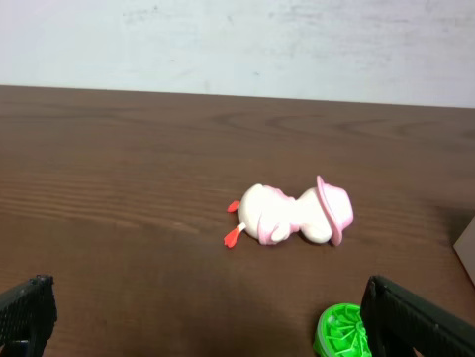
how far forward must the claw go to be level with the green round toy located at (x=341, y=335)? 79 mm.
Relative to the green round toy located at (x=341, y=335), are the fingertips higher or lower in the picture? Higher.
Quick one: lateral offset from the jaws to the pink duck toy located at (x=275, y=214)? Right by 66 mm.
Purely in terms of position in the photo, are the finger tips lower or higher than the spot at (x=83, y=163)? Lower.
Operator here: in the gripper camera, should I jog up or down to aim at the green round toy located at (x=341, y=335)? Down.
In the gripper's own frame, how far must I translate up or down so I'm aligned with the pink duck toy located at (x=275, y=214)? Down by 89 mm.
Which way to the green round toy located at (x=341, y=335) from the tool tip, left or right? Right.
